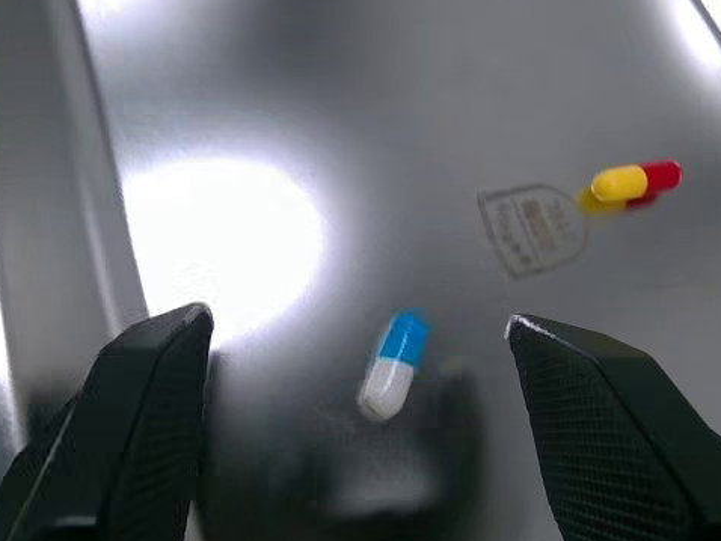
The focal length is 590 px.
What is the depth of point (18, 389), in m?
0.089
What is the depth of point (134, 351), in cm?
8.3
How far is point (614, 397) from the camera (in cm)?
6.9
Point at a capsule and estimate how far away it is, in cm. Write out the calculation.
Pixel: (382, 397)
Edges: (373, 419), (414, 314)
Size in the image = sqrt((414 - 373)**2 + (419 - 314)**2) = 113 px
Physical size ~ 2.2 cm
Depth = focal length * physical size / size in the image = 590 * 2.2 / 113 = 11.5 cm
